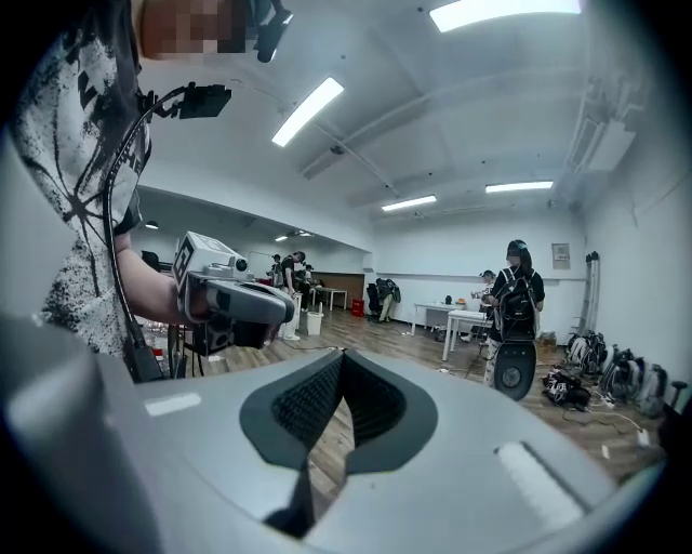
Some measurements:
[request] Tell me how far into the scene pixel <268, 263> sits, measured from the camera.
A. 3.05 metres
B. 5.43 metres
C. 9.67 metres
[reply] B
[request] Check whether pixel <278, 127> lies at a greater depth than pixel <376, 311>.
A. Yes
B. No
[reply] B
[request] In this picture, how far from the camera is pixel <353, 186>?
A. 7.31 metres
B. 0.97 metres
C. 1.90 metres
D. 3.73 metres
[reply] D
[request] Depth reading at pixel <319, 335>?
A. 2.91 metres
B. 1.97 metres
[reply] A
